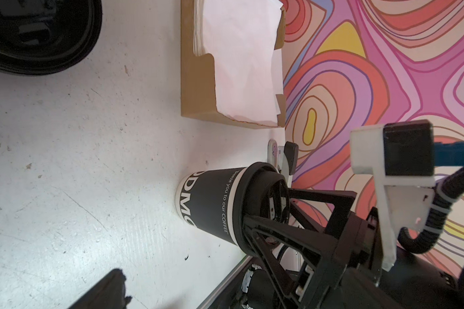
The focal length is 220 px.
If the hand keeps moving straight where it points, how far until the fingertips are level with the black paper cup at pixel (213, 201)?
Roughly 12.6 centimetres.
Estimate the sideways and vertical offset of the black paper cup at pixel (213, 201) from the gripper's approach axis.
2.0 centimetres to the left; 5.7 centimetres down.
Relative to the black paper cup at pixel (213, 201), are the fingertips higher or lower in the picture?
Lower.
